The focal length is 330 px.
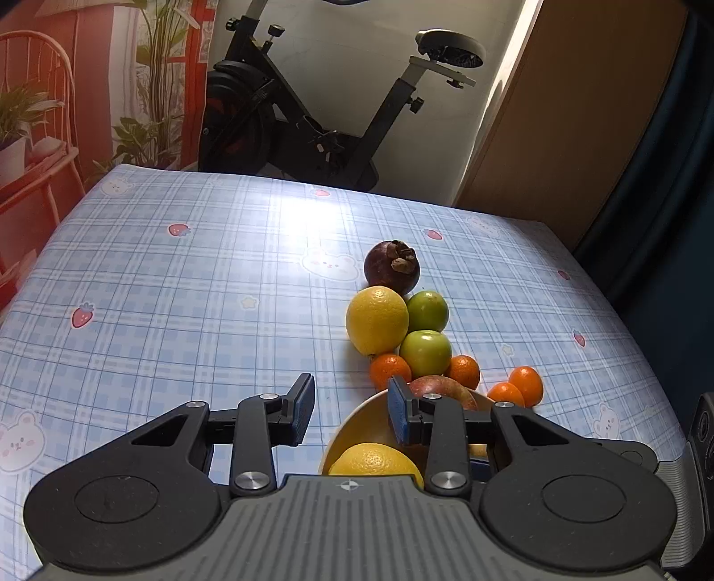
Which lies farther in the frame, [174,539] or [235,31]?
[235,31]

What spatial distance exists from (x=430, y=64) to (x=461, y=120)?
1.378ft

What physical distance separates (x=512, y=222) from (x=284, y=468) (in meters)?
0.616

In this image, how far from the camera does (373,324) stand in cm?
27.4

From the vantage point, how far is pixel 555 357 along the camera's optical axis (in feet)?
1.195

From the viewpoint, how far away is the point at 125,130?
66.1 centimetres

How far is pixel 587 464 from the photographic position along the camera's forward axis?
5.5cm

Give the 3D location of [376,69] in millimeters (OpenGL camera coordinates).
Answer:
(101, 906, -1066)

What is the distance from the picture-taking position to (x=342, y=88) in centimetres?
115.0

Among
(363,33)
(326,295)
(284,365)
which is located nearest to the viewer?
(284,365)

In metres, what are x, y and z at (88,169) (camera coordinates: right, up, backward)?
(-0.672, 0.340, -0.603)

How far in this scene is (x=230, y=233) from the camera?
378 mm

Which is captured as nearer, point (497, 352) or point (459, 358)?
point (459, 358)

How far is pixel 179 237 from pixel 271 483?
14.32 inches

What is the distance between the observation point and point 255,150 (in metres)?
1.088

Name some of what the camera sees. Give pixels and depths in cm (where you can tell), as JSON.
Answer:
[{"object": "dark mangosteen", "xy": [392, 267], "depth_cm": 32.7}, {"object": "exercise bike", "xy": [297, 141]}, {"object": "wooden panel", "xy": [558, 134], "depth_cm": 52.9}, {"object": "blue plaid cloth", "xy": [179, 313], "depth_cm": 28.3}]

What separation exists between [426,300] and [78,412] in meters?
0.330

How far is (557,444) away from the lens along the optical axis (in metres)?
0.069
